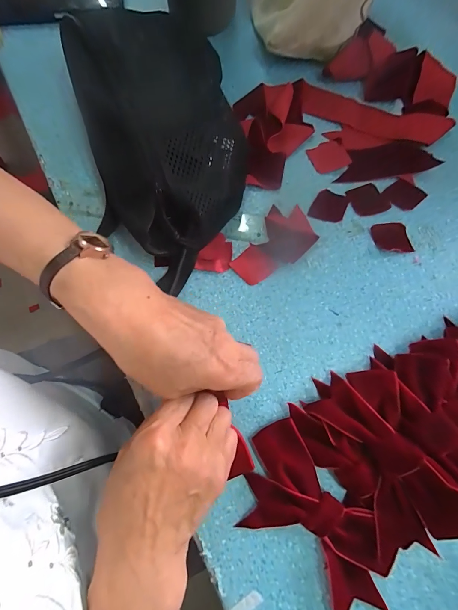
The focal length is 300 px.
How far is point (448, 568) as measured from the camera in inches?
9.07

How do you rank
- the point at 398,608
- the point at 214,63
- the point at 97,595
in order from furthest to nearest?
the point at 214,63, the point at 398,608, the point at 97,595

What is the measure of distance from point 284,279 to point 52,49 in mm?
398

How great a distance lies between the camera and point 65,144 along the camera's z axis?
1.068 feet

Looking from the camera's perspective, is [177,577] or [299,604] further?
[299,604]

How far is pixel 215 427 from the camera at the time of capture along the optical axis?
0.713 feet

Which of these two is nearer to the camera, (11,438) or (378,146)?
(11,438)

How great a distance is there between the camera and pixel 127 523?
179 millimetres

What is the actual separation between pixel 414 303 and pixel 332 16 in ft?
0.953

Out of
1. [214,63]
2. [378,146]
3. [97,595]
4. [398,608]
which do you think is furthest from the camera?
[378,146]

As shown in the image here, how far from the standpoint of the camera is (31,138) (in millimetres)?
323

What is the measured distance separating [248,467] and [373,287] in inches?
7.86

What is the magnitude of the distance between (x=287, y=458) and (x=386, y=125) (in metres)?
0.356

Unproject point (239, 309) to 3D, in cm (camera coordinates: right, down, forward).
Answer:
(1.0, 0.4, 28.2)

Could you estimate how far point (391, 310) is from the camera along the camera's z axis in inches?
11.08

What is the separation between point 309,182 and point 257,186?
2.22 inches

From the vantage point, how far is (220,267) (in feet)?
0.947

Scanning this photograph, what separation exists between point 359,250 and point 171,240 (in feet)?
0.605

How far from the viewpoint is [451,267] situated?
11.46 inches

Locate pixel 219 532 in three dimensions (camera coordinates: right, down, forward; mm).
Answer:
(-8, 182, 238)

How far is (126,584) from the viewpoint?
17.3 centimetres

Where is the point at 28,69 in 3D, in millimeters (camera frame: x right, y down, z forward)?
(-238, -279, 354)

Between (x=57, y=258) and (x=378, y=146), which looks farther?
(x=378, y=146)
